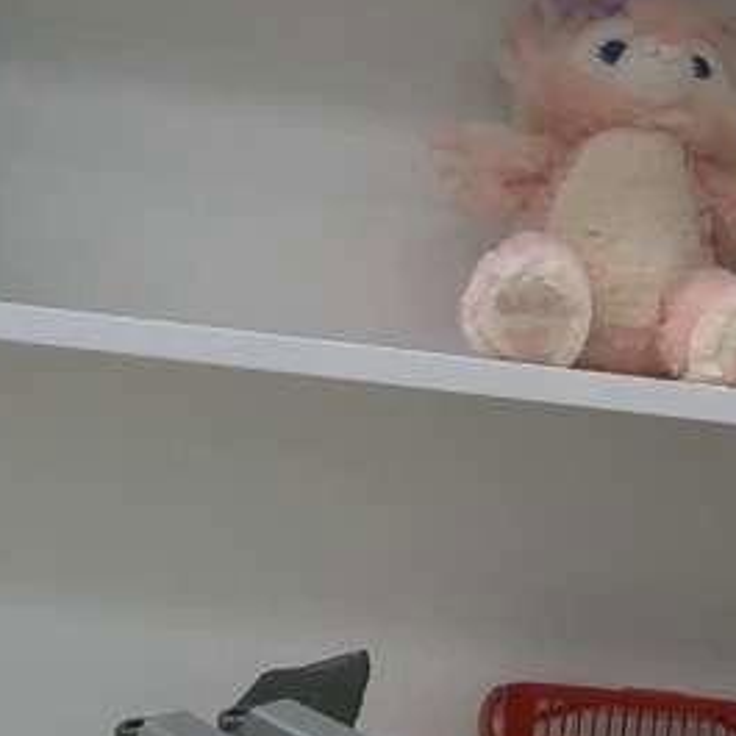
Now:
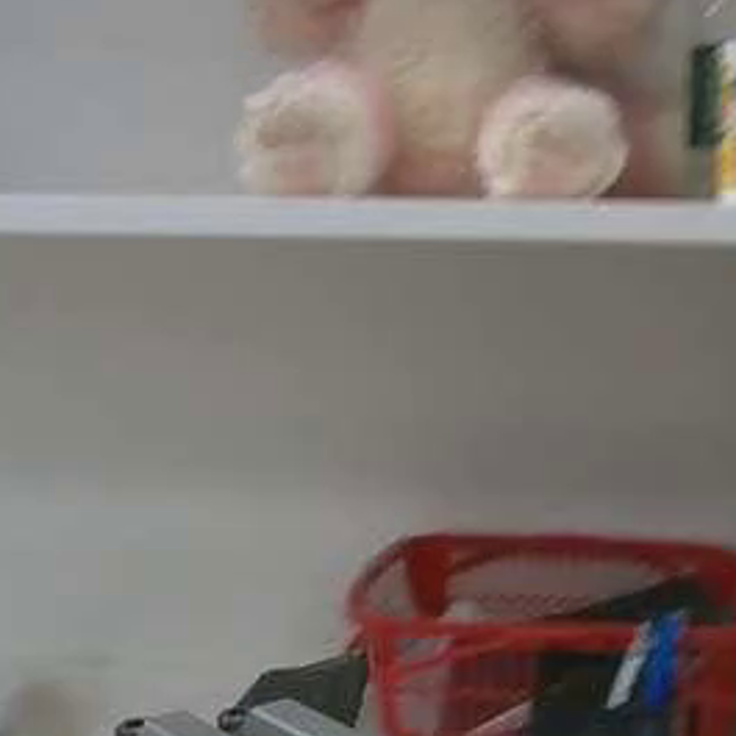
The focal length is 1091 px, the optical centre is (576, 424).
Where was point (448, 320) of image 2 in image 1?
[557, 475]
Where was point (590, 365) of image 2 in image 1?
[688, 529]
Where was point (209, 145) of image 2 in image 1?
[344, 285]
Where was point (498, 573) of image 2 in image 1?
[583, 725]
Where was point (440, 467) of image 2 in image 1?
[532, 617]
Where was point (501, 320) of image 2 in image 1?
[608, 480]
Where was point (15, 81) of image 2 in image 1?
[153, 201]
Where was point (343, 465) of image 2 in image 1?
[435, 607]
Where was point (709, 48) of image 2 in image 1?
out of view
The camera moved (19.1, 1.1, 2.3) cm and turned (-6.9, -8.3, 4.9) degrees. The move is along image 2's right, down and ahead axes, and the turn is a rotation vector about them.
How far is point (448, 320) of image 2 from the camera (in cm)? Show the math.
In image 1: (557, 475)
Lens distortion: small
Corrected for the turn = (557, 475) rotated by (6.9, 8.3, -4.9) degrees = (715, 338)
Shift in x = 715 - 448 = 267 px
Pixels from centre = 715 - 576 = 139 px
Depth = (focal length · move right - pixels from centre · move ahead) / shift = (1091 · 19.1 - 139 · 2.3) / 267 = (20838.1 - 319.7) / 267 = 20518.4 / 267 = 76.8 cm
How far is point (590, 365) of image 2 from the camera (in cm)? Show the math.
In image 1: (688, 529)
Lens distortion: small
Corrected for the turn = (688, 529) rotated by (6.9, 8.3, -4.9) degrees = (854, 381)
Shift in x = 854 - 590 = 264 px
Pixels from centre = 854 - 576 = 278 px
Depth = (focal length · move right - pixels from centre · move ahead) / shift = (1091 · 19.1 - 278 · 2.3) / 264 = (20838.1 - 639.4) / 264 = 20198.7 / 264 = 76.5 cm
